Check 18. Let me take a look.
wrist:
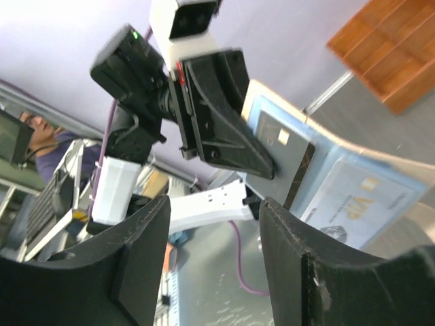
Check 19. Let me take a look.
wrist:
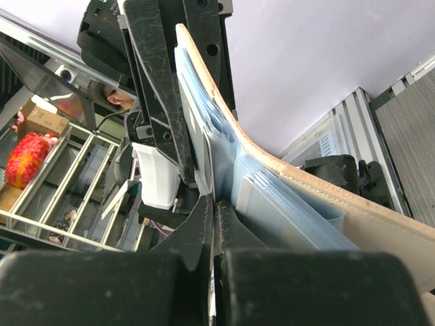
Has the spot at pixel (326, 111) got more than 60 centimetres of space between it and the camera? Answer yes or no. Yes.
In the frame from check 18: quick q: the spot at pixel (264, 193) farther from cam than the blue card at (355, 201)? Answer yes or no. Yes.
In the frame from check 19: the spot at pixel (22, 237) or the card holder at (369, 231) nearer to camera The card holder at (369, 231).
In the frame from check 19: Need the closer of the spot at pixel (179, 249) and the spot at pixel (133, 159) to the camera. The spot at pixel (179, 249).
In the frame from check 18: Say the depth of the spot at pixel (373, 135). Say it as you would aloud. Fifty-four centimetres.
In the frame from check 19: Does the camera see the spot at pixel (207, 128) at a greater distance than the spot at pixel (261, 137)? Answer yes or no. No.
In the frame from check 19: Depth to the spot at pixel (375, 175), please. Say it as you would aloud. Forty-nine centimetres.
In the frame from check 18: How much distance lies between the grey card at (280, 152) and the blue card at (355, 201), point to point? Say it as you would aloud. Seven centimetres.
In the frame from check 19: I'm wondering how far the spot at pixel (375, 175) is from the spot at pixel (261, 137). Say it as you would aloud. Thirty-five centimetres.
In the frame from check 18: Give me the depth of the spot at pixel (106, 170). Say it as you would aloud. Forty-three centimetres.
